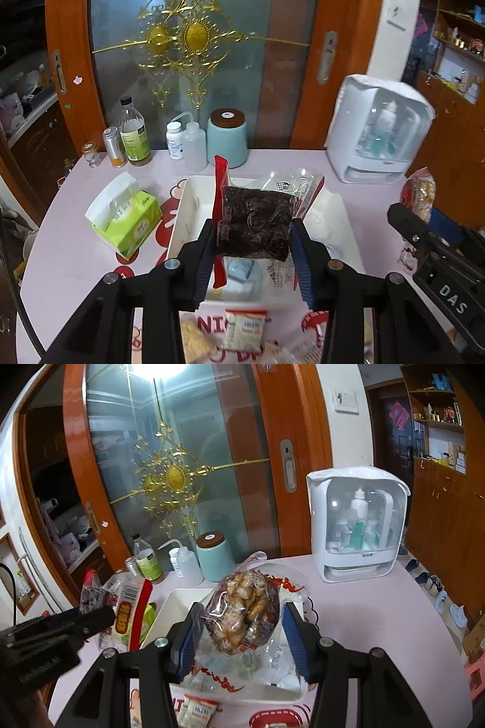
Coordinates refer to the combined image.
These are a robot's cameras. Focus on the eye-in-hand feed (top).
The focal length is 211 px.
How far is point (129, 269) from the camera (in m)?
0.329
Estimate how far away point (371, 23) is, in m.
0.401
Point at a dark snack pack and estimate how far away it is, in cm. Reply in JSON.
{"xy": [254, 224], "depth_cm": 11.4}
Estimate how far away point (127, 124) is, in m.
0.464
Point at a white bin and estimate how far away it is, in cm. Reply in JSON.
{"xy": [334, 214], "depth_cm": 41.9}
